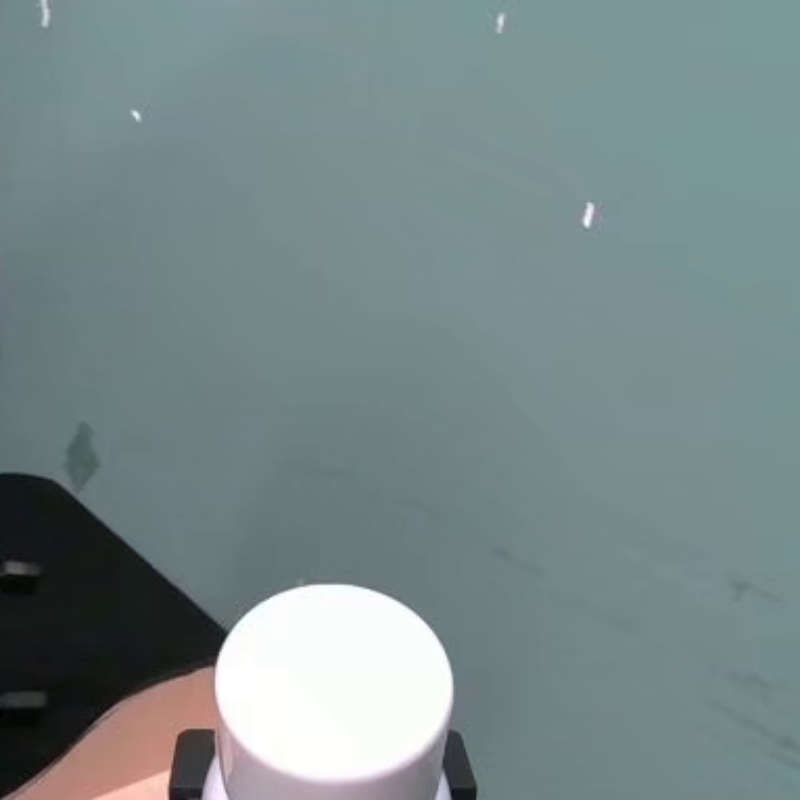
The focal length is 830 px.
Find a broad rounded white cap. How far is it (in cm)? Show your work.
Location: (362, 761)
Opposite edges: (220, 723), (448, 723)
Size in the image = 448 - 220 = 228 px
Actual size: about 3.2 cm
Distance from the camera = focal length * actual size / size in the image = 830 * 3.2 / 228 = 11.6 cm
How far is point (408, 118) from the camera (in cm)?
47.6
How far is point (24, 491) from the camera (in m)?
0.851
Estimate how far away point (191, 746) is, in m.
0.154
